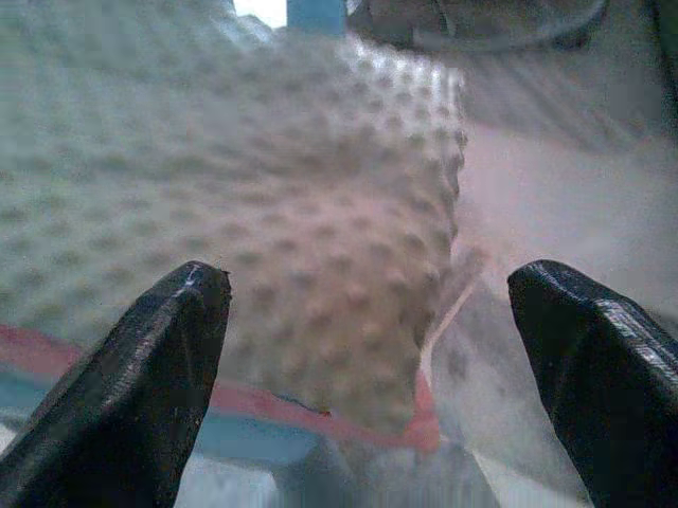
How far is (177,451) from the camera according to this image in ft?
0.244

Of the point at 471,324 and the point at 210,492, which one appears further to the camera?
the point at 471,324

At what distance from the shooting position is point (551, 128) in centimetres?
88.4

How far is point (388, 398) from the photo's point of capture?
18.0 centimetres

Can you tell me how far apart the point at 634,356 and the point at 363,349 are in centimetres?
12.1

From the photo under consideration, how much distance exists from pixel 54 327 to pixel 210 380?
0.129m

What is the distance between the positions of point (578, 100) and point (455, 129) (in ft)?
2.815

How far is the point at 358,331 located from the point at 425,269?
0.041 meters

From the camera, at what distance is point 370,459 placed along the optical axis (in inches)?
21.23

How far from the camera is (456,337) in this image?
639mm

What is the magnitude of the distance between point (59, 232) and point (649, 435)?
0.710ft

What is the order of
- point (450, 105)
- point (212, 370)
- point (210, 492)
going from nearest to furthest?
point (212, 370)
point (450, 105)
point (210, 492)

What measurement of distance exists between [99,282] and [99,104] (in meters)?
0.116

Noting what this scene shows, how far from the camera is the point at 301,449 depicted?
256mm

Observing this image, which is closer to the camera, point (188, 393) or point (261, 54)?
point (188, 393)

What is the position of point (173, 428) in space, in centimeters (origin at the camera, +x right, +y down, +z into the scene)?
(-2.8, 2.9, 7.2)

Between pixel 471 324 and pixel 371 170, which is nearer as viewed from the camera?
pixel 371 170

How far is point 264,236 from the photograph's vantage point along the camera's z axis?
0.629ft

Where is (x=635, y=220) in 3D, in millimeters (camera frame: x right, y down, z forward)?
(539, -57, 791)

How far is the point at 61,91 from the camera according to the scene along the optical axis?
24.5cm

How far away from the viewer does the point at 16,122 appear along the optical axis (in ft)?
0.754

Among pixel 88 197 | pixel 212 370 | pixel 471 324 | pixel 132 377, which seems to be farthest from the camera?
pixel 471 324

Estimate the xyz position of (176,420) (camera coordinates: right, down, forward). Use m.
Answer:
(-0.028, 0.029, 0.074)
